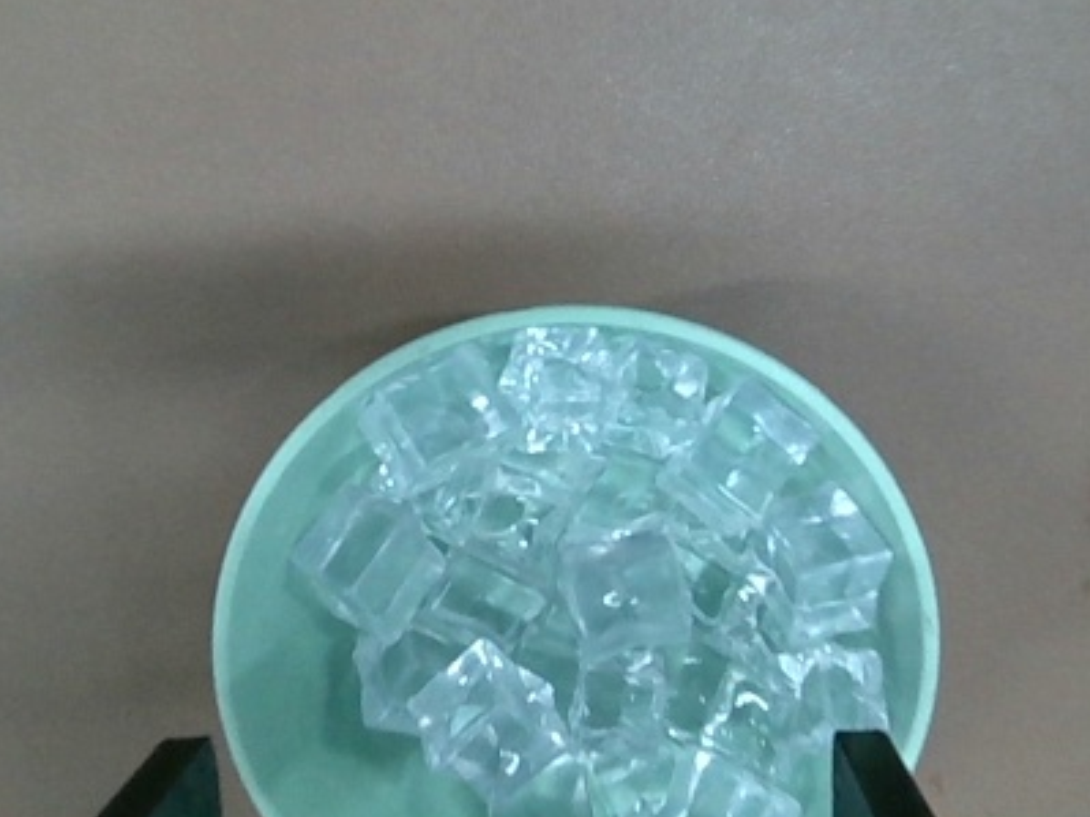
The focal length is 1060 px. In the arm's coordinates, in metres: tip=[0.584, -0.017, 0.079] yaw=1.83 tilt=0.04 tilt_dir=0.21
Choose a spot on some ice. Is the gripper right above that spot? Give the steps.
Ice: at (607, 599)
Spot straight below the gripper: (540, 631)
Error right in the image ≈ 0.013 m
Error up in the image ≈ 0.008 m
Image right, in the arm's axes = (cos(yaw), sin(yaw)) = (cos(1.83), sin(1.83)) = (-0.256, 0.967)
Image up, in the arm's axes = (-sin(yaw), cos(yaw)) = (-0.967, -0.256)
Move = error right × image right + error up × image up = 0.013 × (-0.256, 0.967) + 0.008 × (-0.967, -0.256) = (-0.011, 0.011) m
Goal = tip + move = (0.584, -0.017) + (-0.011, 0.011) = (0.573, -0.006) m
Length of the move = √((-0.011)² + 0.011²) = 0.016 m
Lined up (within 0.02 m)? 0.016 < 0.02, so yes
